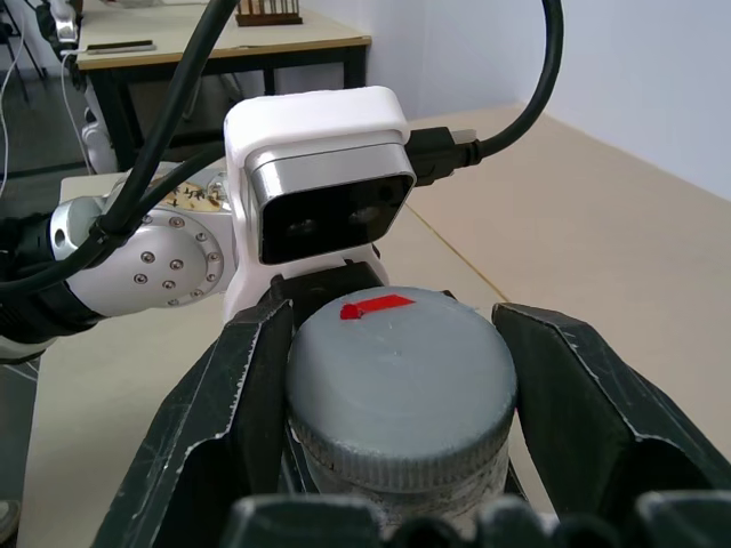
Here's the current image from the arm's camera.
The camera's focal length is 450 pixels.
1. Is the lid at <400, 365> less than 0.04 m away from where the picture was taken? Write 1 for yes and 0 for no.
0
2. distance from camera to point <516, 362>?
About 0.09 m.
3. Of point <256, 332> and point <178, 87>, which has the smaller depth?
Point <256, 332>.
